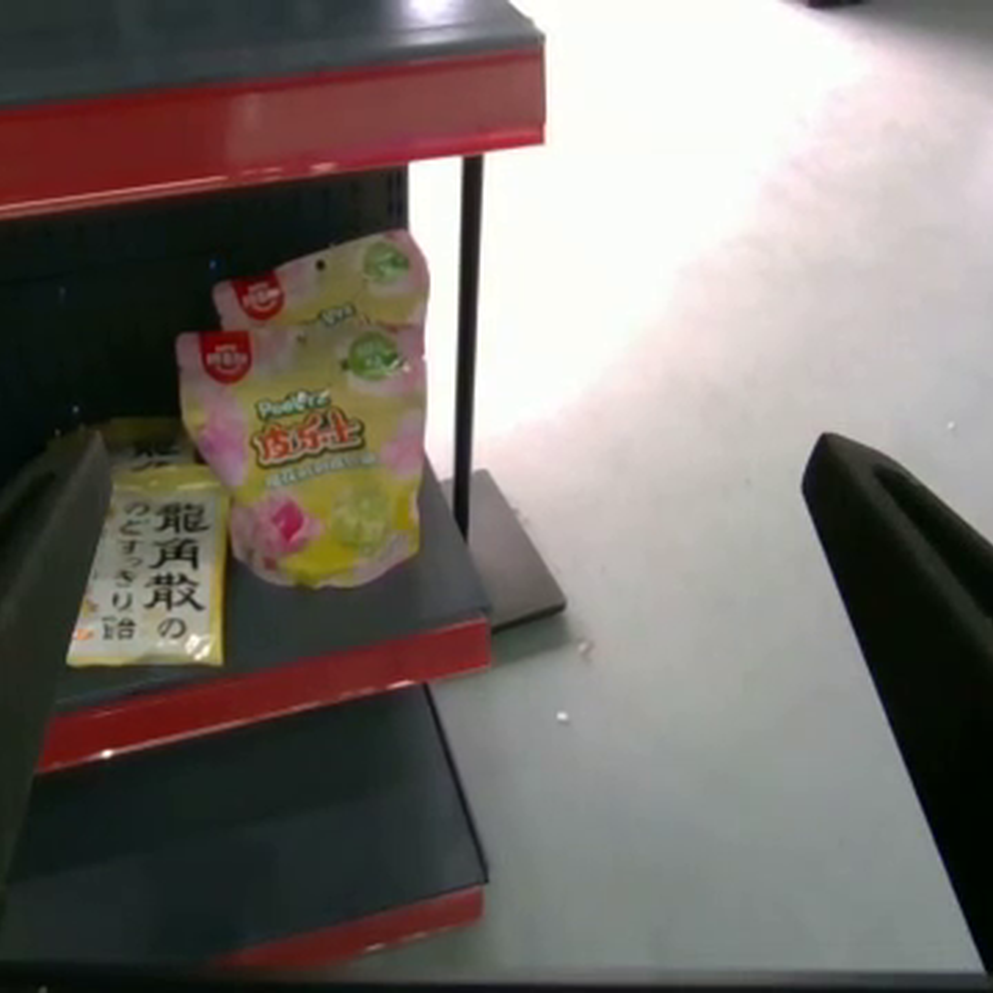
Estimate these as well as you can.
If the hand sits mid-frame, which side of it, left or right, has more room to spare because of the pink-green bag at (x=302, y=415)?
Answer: right
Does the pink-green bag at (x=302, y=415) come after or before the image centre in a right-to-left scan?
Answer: after
